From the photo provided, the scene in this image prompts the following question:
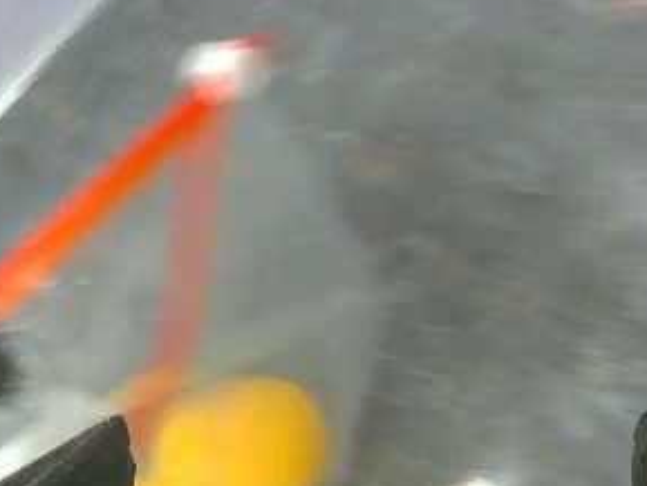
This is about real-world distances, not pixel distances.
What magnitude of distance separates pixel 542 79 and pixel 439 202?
8.9 cm

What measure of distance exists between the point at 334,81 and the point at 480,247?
14.7 centimetres

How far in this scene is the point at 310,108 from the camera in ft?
1.771

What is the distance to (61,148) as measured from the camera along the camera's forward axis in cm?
61.1

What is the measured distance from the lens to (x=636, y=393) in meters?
0.400

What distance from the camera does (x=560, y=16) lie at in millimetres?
494

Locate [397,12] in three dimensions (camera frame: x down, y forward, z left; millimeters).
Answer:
(-138, 540, -46)

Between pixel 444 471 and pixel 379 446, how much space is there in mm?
37

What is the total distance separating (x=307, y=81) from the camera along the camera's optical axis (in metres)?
0.548

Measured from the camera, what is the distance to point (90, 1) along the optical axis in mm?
654

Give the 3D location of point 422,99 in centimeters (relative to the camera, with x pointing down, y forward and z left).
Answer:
(-8.1, 51.0, -5.7)

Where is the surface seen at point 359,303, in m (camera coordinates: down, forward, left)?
(0.034, 0.477, -0.020)

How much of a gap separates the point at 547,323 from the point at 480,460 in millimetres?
76

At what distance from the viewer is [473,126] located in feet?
1.608

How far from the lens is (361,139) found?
517 mm

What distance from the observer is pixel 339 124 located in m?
0.527

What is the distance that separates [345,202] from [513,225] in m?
0.100
